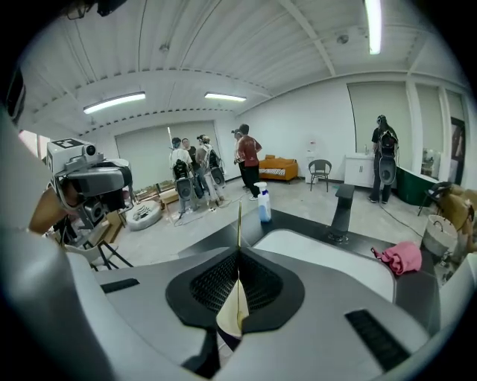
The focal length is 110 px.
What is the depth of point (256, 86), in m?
2.294
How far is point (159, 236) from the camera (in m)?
1.624
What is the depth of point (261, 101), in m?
2.955
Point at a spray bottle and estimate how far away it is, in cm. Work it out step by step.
Position in the image: (264, 202)
Edge pixels: (260, 181), (266, 222)
Apparent size = sqrt((266 - 260)^2 + (222 - 181)^2) = 41 px
Real size: about 17.5 cm
Distance = focal length * real size / apparent size = 110 * 17.5 / 41 = 47.0 cm
